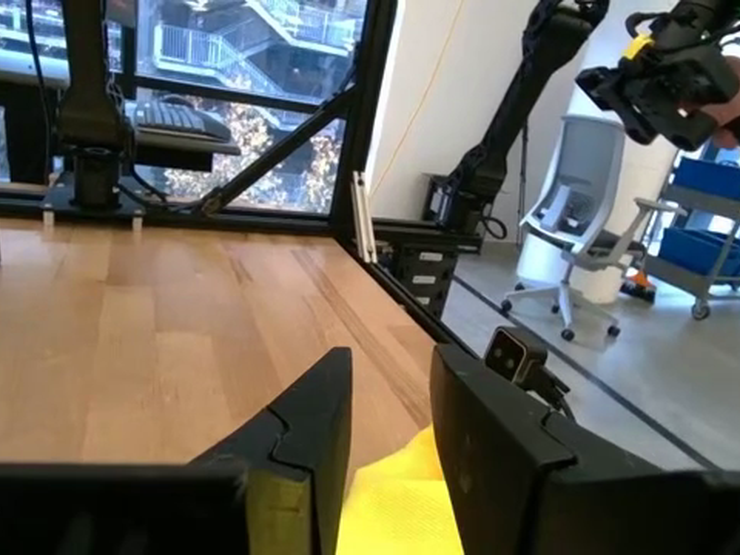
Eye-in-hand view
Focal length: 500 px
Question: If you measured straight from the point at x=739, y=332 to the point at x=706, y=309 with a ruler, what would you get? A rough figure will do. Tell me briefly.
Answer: Somewhere around 0.2m.

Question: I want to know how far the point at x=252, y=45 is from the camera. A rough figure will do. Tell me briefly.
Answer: 2.2m or so.

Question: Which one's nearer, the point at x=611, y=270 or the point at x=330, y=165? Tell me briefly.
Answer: The point at x=330, y=165 is nearer the lens.

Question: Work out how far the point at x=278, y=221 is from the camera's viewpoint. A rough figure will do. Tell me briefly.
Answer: Roughly 0.8m from the viewpoint.

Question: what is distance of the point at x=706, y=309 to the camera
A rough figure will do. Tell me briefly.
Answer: Roughly 3.2m.

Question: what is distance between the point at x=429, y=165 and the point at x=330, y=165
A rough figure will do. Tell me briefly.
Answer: I get 2.7m.

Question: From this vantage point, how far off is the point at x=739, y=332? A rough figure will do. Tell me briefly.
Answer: Close to 3.1m.

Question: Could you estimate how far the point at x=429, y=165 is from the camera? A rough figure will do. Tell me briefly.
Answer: Approximately 3.4m.

